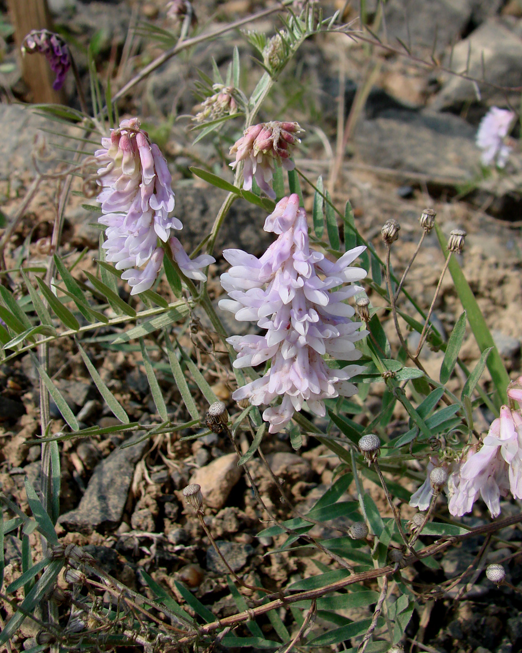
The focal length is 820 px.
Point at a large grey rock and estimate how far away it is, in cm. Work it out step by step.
Pixel: (420, 145)
Opposite edges: (356, 134), (479, 155)
Size in the image = sqrt((479 - 356)^2 + (155 - 134)^2) = 125 px
True size ≈ 5.6 cm
Depth = focal length * true size / size in the image = 820 * 5.6 / 125 = 36.7 cm
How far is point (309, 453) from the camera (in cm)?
23.0
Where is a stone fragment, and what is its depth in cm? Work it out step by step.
Pixel: (105, 492)
Opposite edges: (79, 532), (145, 440)
Size in the image = sqrt((145 - 79)^2 + (532 - 440)^2) = 113 px
True size ≈ 2.8 cm
Depth = focal length * true size / size in the image = 820 * 2.8 / 113 = 20.3 cm
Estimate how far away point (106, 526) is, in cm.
20.3
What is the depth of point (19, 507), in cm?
19.5
